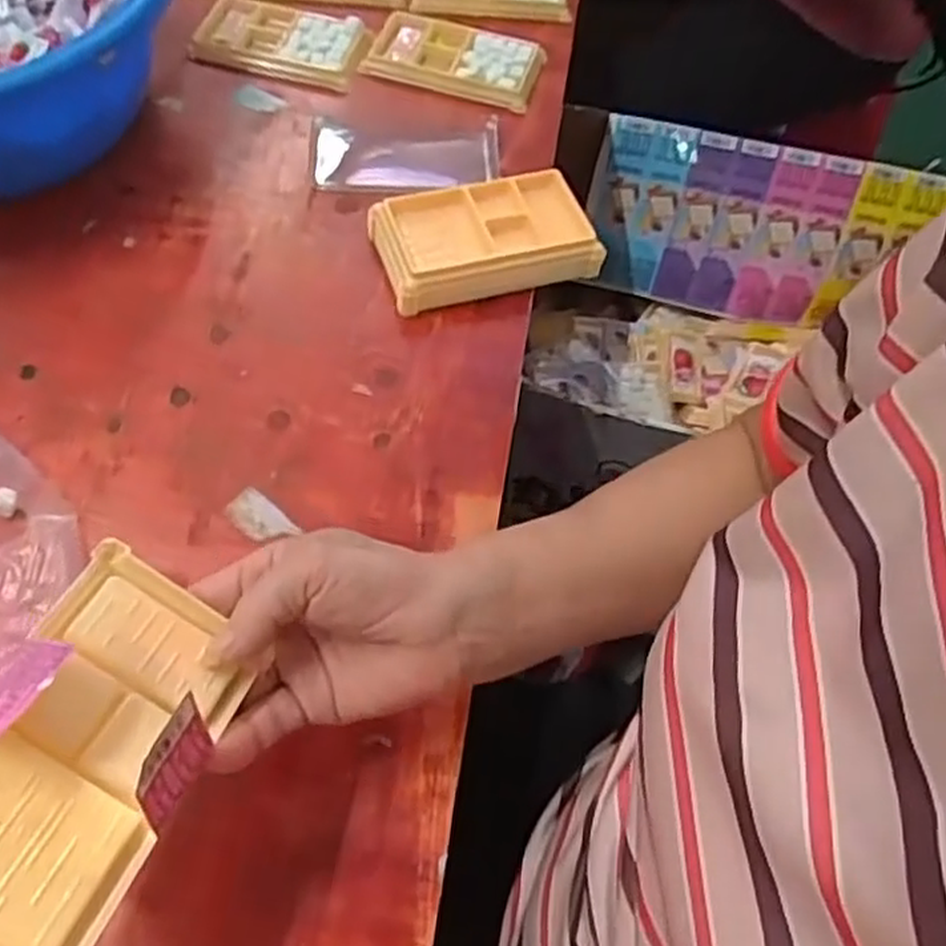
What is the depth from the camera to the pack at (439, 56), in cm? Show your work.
Edge pixels: (374, 40), (536, 80)
Real span parallel to the image plane ~ 13.4 cm
Span in the image = sqrt((536 - 374)**2 + (80 - 40)**2) = 167 px
Focal length ~ 820 px
Depth = focal length * real span / span in the image = 820 * 13.4 / 167 = 65.8 cm
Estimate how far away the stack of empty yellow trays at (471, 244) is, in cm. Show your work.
Edge pixels: (380, 262), (588, 216)
Real span parallel to the image plane ~ 14.2 cm
Span in the image = sqrt((588 - 380)**2 + (262 - 216)**2) = 213 px
Depth = focal length * real span / span in the image = 820 * 14.2 / 213 = 54.7 cm
